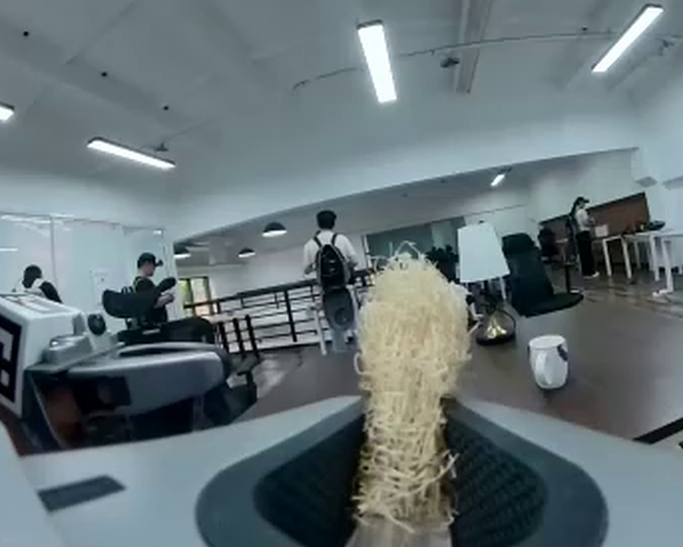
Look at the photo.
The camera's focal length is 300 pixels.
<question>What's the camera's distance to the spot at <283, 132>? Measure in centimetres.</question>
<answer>458.2</answer>
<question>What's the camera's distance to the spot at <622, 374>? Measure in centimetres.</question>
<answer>42.3</answer>
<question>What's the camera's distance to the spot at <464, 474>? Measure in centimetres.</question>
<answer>8.2</answer>
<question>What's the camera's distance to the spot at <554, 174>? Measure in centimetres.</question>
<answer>444.7</answer>
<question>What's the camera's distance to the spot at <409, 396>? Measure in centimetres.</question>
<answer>9.3</answer>
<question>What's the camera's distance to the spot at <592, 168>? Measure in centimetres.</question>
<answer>424.2</answer>
